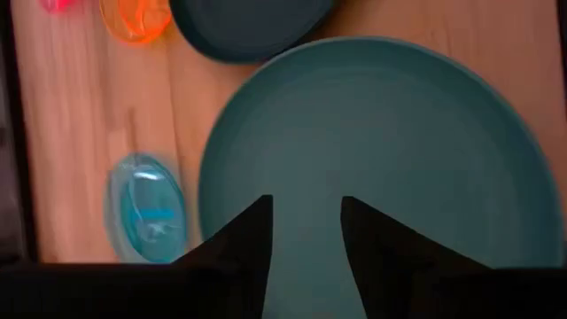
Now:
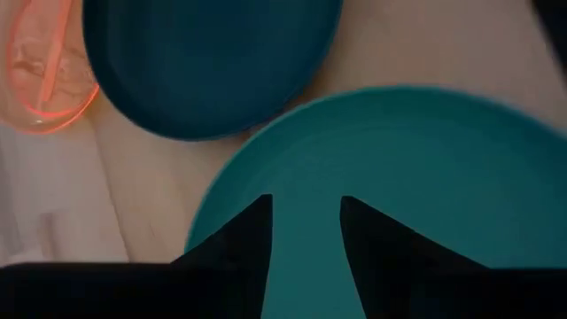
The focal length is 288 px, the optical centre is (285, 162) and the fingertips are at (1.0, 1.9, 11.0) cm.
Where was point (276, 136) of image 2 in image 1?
[280, 69]
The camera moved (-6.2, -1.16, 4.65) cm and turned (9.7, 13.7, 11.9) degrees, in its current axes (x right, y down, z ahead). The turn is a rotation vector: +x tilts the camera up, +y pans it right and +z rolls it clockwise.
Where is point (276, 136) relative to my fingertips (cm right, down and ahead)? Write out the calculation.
Match in image 1: (280, 69)
Lens distortion: small
Without the rotation = (280, 69) rotated by (-9.7, -13.7, -11.9) degrees = (197, 128)
Parallax in x = 197 - 276 = -79 px
Pixels from centre = 197 - 285 = -88 px
Depth = (focal length * move right - pixels from centre * move ahead) / parallax = (288 * (-6.2) - (-88) * 4.65) / (-79) = (-1785.6 - (-409.2)) / (-79) = -1376.4 / (-79) = 17.4 cm
Right of the camera = (x - centre x) * depth / focal length = (276 - 285) * 17.4 / 288 = -0.5 cm
Down from the camera = (y - centre y) * depth / focal length = (136 - 162) * 17.4 / 288 = -1.6 cm
Offset = (right, down, depth) - fingertips = (-0.5, -1.6, 17.4) - (1.0, 1.9, 11.0) = (-1.5, -3.5, 6.4) cm
Between the fingers? no
